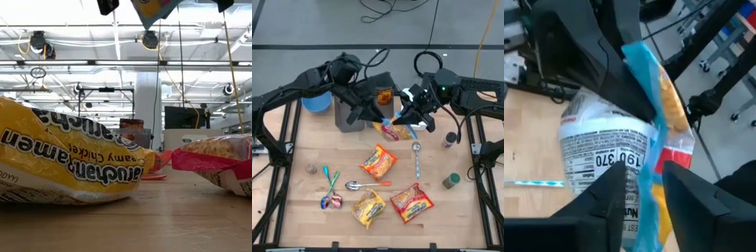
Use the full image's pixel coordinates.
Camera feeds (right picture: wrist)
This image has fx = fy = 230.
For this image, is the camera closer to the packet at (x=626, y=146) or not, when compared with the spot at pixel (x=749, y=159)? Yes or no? Yes
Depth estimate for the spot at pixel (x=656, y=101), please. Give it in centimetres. Approximately 12.5 cm
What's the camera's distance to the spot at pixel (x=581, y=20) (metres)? Approximately 0.119 m
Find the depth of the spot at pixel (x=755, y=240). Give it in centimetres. Approximately 4.5 cm
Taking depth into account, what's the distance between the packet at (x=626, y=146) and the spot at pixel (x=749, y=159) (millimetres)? Approximately 3333 mm
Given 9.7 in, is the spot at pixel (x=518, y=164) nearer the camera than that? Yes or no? No
